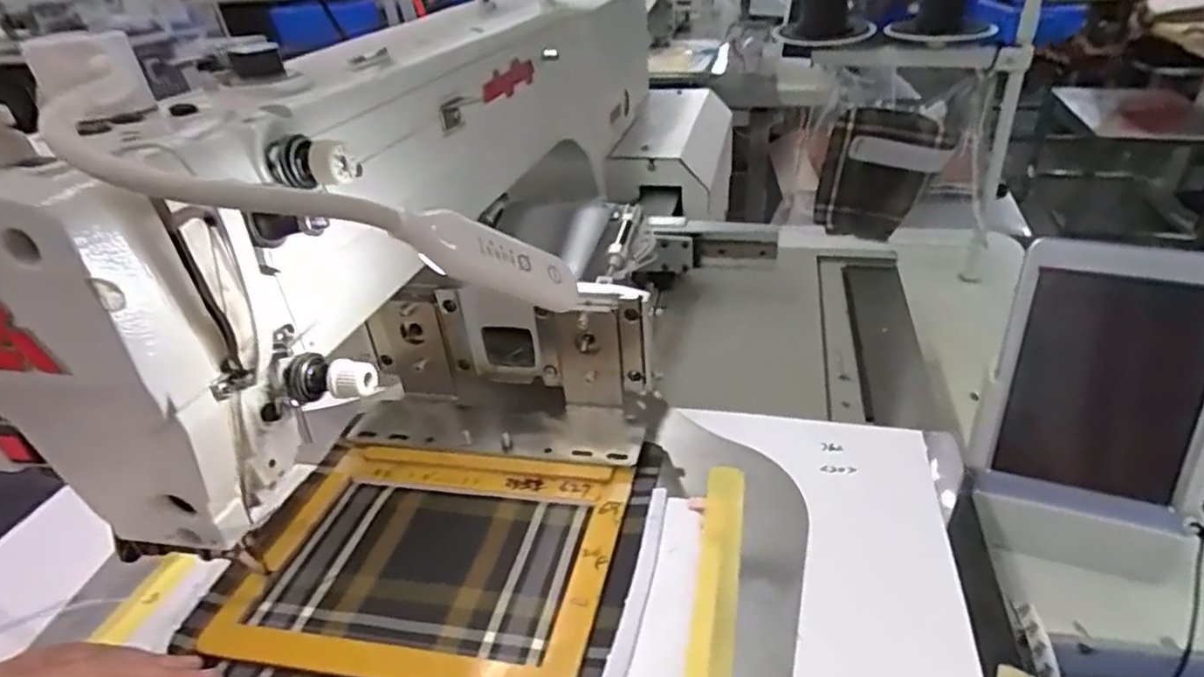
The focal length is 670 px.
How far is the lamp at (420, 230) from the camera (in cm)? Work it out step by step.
Opposite edges: (46, 85), (555, 311)
Real span ≈ 21.0 cm
Apparent span = √((555 - 46)² + (311 - 85)²) = 557 px
Depth = focal length × real span / apparent span = 670 × 21.0 / 557 = 25.3 cm
